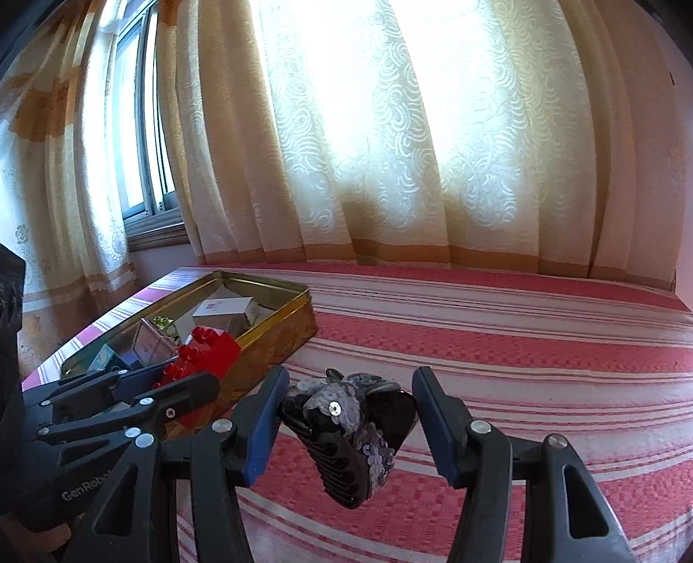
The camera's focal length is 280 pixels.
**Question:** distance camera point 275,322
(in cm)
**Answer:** 24.9

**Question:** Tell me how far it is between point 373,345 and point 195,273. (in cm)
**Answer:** 48.2

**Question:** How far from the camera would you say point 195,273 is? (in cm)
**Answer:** 56.8

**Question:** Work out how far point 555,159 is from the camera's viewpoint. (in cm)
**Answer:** 30.1

